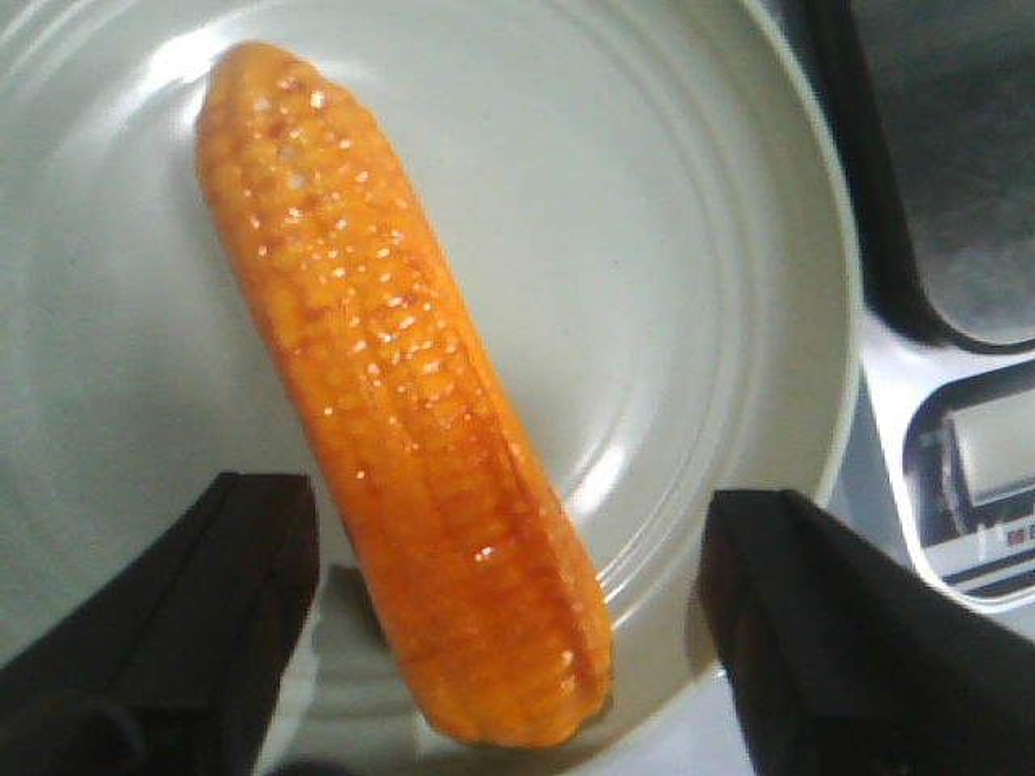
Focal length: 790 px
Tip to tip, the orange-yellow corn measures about 13.4 cm.
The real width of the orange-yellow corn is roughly 3.3 cm.
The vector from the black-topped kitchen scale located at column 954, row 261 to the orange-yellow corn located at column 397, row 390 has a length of 11.5 cm.
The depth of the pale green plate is 18.2 cm.
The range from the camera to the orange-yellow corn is 13.3 cm.
